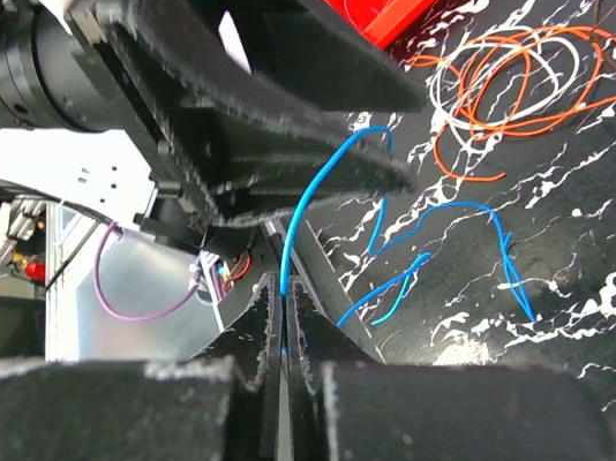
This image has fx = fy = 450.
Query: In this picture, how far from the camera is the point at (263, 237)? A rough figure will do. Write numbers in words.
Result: fifty-five centimetres
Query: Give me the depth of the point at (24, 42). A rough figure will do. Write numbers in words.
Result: sixteen centimetres
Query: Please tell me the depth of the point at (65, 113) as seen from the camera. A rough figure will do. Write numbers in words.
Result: seventeen centimetres
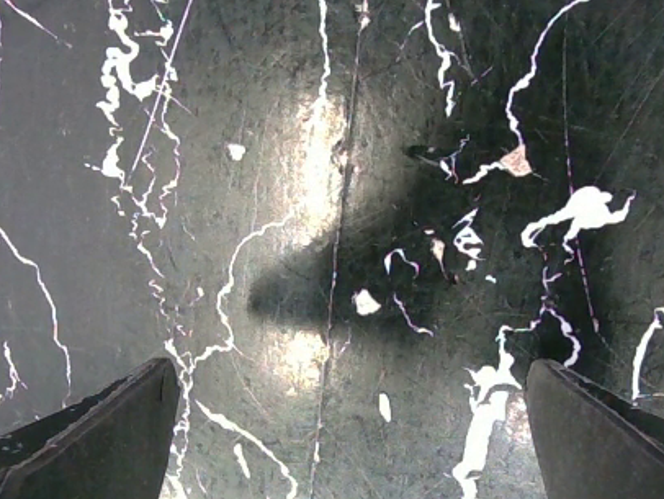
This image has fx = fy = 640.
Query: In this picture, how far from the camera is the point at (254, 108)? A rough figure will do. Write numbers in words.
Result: fifteen centimetres
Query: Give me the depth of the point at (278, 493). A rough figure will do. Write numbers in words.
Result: eighteen centimetres
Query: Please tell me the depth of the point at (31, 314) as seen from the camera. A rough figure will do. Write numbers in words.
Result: twenty centimetres
